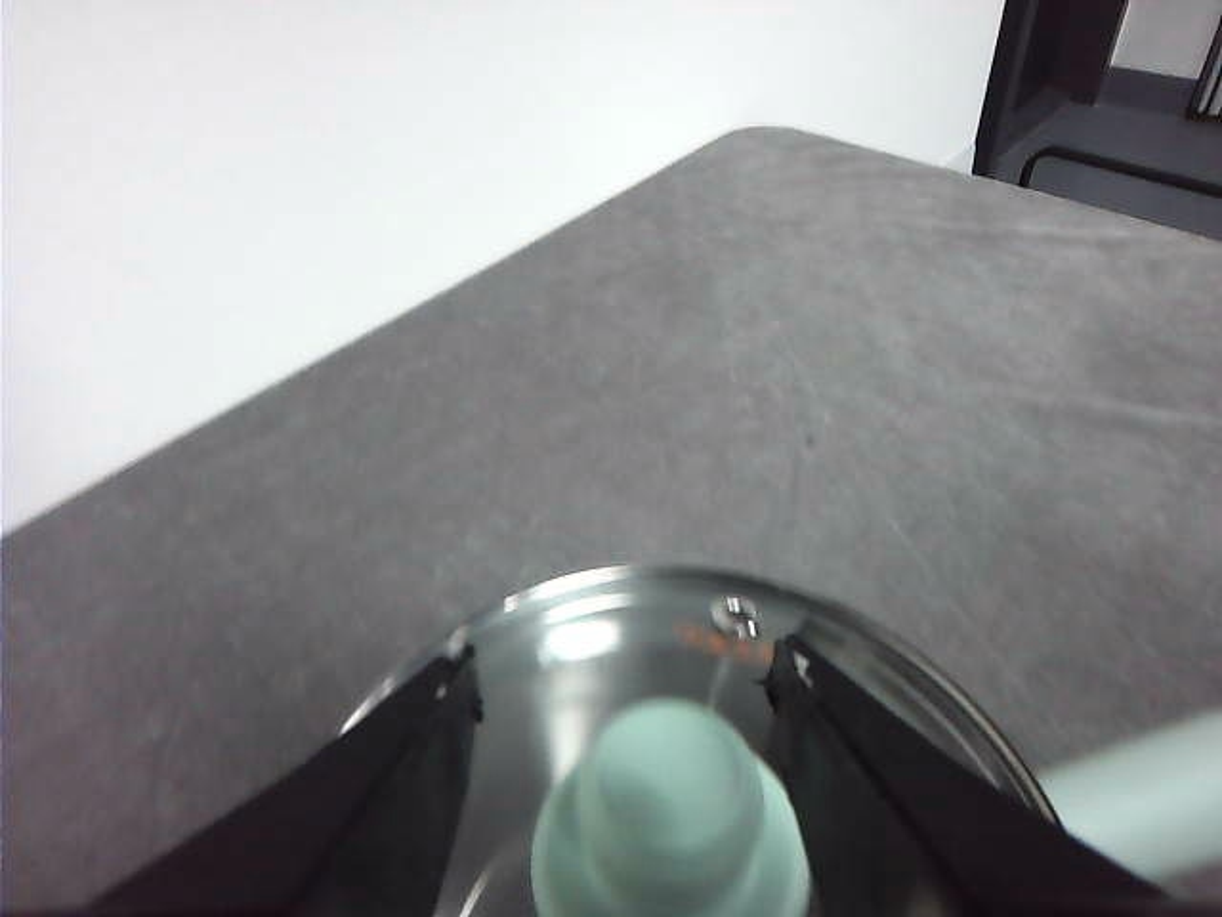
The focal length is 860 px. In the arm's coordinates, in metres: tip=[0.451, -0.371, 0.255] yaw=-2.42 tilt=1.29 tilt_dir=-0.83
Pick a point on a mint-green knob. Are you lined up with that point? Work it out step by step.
Mint-green knob: pixel (673, 810)
Going straight down, the gripper lands at: (646, 783)
Offset right in the picture: about 0.004 m
Offset up in the picture: about -0.003 m
Picture right, in the arm's axes = (cos(yaw), sin(yaw)) = (cos(-2.42), sin(-2.42)) = (-0.751, -0.661)
Picture up, in the arm's axes = (-sin(yaw), cos(yaw)) = (0.661, -0.751)
Move = offset right * picture right + offset up * picture up = 0.004 * (-0.751, -0.661) + (-0.003) * (0.661, -0.751) = (-0.005, 0.000) m
Target = tip + move = (0.451, -0.371) + (-0.005, 0.000) = (0.446, -0.371) m
Length of the move = sqrt((-0.005)^2 + 0.000^2) = 0.005 m
Lined up (within 0.02 m)? 0.005 < 0.02, so yes
